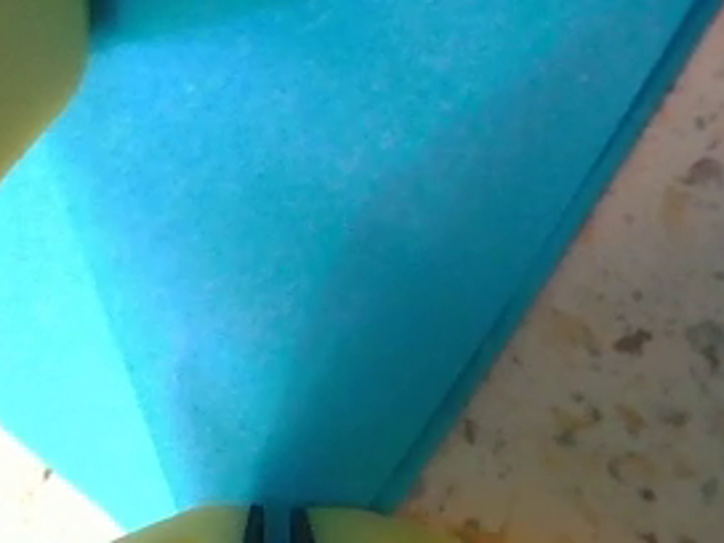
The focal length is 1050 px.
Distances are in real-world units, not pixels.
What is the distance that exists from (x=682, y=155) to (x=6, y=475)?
0.091 m

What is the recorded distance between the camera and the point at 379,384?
8.6 cm

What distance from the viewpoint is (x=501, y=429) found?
83 mm

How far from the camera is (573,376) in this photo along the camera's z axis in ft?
0.255

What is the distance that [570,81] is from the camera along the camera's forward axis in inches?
2.59

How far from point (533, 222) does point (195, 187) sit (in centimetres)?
2.9

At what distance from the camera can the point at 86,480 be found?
0.113m

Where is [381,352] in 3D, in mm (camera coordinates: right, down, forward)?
(1, 6, 84)

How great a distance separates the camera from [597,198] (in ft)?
0.229

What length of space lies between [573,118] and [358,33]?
1.6 centimetres

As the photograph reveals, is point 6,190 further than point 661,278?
Yes

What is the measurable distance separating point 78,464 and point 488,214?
0.199ft

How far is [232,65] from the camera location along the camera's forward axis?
7.8 cm

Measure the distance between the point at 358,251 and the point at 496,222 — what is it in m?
0.012

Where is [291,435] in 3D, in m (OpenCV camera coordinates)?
(-0.006, 0.014, 0.093)

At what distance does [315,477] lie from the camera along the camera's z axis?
94mm

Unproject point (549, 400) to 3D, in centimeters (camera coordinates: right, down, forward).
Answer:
(1.4, 0.9, 8.0)

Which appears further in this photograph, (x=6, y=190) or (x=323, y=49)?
(x=6, y=190)

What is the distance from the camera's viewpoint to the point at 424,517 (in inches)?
3.63
